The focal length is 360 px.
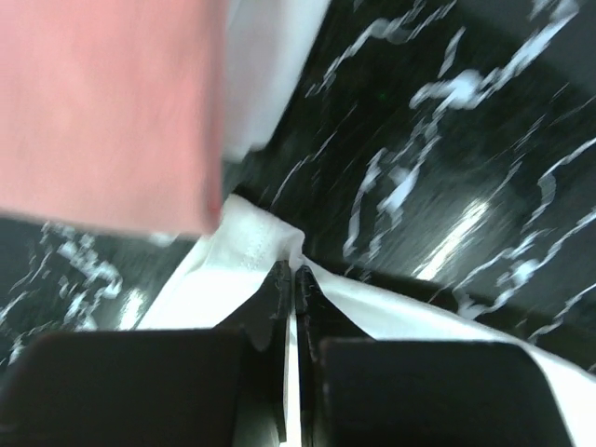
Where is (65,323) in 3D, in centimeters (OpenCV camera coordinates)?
(-11.4, 4.7, 17.5)

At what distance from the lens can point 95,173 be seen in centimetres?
8.2

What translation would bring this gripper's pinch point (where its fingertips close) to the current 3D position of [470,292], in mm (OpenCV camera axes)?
(75, 9, 6)

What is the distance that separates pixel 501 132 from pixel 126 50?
116 millimetres

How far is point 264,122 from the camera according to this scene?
111mm

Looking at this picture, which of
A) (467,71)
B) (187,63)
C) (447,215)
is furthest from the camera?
(447,215)

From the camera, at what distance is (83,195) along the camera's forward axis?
8.6cm

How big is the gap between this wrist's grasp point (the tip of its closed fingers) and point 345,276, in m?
0.02

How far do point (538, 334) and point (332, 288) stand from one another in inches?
4.55

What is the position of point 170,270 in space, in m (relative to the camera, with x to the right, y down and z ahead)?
(-0.056, 0.019, 0.156)

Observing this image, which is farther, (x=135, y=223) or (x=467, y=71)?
(x=467, y=71)

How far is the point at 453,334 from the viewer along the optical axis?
0.533 feet

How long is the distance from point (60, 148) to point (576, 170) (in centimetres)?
15.9

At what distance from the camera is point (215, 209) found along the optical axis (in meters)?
0.10

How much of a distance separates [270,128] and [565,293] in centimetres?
14.2

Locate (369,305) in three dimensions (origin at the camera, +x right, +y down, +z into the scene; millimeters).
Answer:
(30, 34, 155)

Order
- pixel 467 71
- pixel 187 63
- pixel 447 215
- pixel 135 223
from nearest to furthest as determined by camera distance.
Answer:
pixel 187 63 → pixel 135 223 → pixel 467 71 → pixel 447 215

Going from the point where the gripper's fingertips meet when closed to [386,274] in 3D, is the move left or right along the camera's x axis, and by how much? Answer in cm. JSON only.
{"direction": "right", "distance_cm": 3.8}

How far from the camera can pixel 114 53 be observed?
6.7 centimetres

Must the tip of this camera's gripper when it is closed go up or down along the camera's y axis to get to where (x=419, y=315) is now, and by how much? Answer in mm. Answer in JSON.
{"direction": "down", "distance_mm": 19}

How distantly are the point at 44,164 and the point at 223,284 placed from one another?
0.09 metres

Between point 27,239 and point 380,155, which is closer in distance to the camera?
point 380,155

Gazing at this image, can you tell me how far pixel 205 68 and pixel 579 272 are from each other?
0.16 metres

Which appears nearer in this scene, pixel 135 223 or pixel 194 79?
pixel 194 79

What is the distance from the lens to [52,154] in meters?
0.08

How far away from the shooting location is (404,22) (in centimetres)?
11.0

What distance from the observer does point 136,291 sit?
163mm
